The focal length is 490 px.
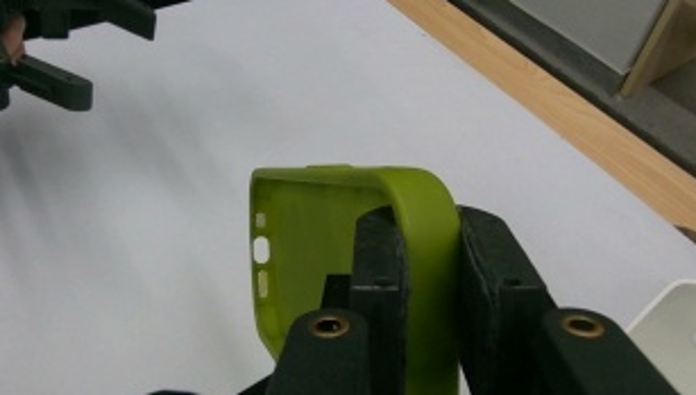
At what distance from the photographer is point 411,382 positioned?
0.294ft

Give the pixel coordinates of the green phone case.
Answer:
(420, 287)

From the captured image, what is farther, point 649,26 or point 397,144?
point 649,26

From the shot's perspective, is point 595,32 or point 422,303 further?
point 595,32

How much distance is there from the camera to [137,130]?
0.46 metres

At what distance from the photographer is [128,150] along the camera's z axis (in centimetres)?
44.7

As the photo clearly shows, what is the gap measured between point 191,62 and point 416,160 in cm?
26.2

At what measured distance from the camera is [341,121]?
18.92 inches

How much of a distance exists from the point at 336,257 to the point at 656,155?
0.45 meters

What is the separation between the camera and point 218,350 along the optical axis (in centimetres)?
33.1

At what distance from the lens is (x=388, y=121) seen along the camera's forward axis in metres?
0.48

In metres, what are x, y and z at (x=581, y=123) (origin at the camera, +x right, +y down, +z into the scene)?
(0.252, -0.080, 0.517)

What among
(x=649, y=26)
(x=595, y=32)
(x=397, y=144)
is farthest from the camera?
(x=595, y=32)

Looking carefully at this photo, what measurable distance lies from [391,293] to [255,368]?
27.4 centimetres

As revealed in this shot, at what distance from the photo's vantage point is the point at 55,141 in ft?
1.48

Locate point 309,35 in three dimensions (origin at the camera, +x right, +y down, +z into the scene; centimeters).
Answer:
(-4.2, -18.4, 57.3)

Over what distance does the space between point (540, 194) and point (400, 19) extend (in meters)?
0.30

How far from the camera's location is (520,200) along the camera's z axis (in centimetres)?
41.9
